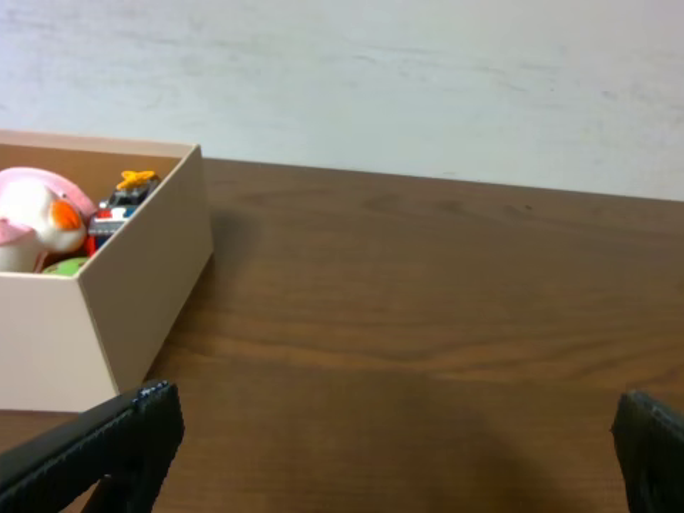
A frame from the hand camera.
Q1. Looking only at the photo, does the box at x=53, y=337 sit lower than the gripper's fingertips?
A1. no

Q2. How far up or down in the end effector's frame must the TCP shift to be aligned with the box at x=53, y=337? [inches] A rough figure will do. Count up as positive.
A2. -3

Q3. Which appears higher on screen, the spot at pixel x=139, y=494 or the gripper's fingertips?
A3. the gripper's fingertips

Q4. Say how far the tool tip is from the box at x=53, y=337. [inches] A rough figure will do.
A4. 9

